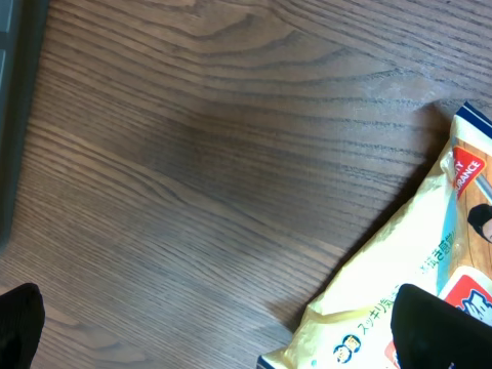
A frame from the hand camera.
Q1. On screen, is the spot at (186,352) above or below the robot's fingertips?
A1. Below.

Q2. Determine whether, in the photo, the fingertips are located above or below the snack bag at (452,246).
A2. Below.

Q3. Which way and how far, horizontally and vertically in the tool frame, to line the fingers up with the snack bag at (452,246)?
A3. Right: 135 millimetres and down: 40 millimetres.

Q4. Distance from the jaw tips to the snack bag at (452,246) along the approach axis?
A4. 81 millimetres.

